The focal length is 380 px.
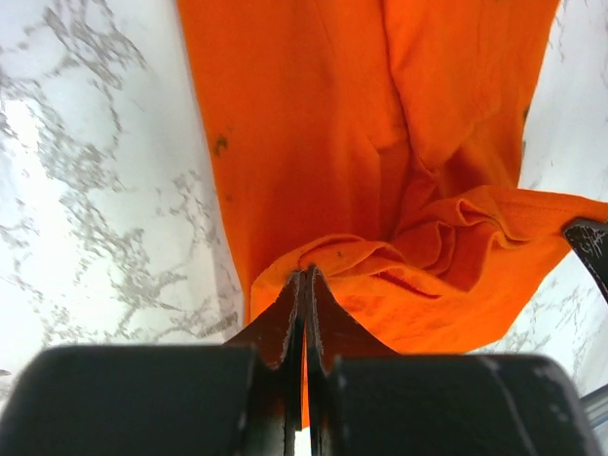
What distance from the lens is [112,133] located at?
162 millimetres

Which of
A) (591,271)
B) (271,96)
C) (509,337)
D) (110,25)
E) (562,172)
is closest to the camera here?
(110,25)

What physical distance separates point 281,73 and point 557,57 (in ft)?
0.647

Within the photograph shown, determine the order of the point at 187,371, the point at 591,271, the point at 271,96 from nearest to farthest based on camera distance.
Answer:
the point at 187,371, the point at 271,96, the point at 591,271

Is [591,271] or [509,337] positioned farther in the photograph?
[509,337]

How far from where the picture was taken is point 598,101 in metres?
0.283

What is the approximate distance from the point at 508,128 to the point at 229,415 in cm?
26.2

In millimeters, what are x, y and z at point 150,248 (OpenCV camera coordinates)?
(-76, 10, 189)

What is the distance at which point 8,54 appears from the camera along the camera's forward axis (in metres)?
0.138

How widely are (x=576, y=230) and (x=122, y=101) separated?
9.07 inches

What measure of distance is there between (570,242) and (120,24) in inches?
9.39

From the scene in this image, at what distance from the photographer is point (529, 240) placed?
7.97 inches

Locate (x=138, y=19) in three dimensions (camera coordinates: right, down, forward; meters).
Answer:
(-0.065, -0.082, 0.149)

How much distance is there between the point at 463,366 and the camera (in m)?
0.033

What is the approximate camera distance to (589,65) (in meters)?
0.262

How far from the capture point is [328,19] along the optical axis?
6.83 inches

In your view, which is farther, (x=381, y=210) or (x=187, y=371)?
(x=381, y=210)

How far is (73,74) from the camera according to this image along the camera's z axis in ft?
0.486

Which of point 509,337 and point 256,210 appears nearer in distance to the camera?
point 256,210

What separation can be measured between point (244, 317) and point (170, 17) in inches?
6.19

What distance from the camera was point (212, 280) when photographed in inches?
8.28

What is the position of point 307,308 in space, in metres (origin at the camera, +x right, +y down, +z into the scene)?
(0.001, 0.022, 0.105)

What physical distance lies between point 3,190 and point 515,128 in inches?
10.93
